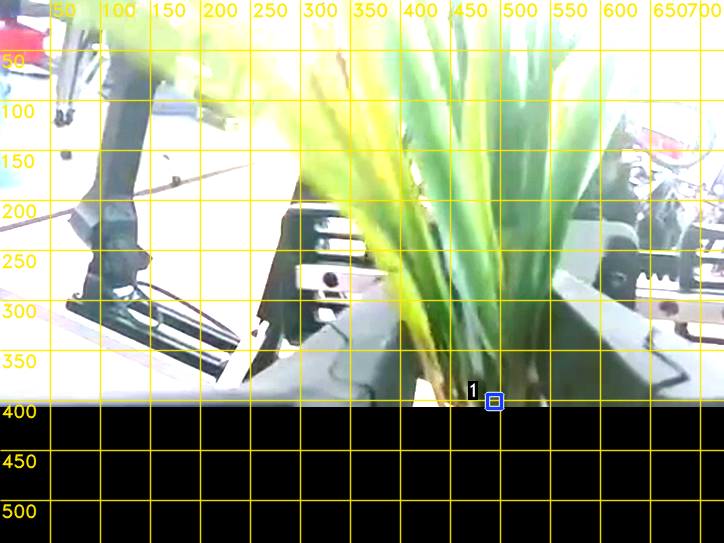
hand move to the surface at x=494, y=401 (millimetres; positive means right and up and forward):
(+3, -16, -14)
